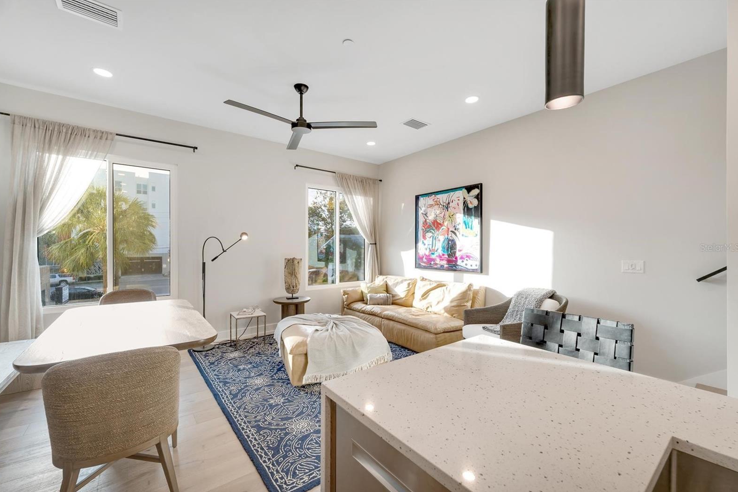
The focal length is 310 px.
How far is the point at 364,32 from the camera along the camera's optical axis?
227cm

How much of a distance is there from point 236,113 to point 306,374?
2.97 metres

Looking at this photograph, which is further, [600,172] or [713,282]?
[600,172]

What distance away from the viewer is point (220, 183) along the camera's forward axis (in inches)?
165

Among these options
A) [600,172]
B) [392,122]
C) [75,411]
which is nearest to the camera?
[75,411]

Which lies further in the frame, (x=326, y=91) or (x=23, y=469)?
(x=326, y=91)

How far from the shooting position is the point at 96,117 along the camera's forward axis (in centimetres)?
339

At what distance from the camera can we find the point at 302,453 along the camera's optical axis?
199cm

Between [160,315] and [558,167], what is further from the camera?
[558,167]

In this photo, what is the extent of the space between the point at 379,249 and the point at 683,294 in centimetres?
401

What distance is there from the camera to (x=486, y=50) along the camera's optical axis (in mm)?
2455

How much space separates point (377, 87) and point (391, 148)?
192 cm

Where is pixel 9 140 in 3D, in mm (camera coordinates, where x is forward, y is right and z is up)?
(2985, -3433, 1011)

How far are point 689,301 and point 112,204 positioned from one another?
5.63 metres

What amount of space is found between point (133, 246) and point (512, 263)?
4482 mm

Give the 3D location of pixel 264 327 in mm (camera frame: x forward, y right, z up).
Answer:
(4377, -1464, -1131)

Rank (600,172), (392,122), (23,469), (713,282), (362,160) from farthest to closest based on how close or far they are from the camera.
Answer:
(362,160) > (392,122) > (600,172) > (713,282) > (23,469)

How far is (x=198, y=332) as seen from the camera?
183 cm

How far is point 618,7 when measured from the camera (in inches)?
79.3

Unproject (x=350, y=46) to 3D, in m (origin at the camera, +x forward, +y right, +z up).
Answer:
(2.40, -0.14, 1.52)

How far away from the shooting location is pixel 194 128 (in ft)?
13.1

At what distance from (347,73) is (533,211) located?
2513mm

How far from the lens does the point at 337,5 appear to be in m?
2.02
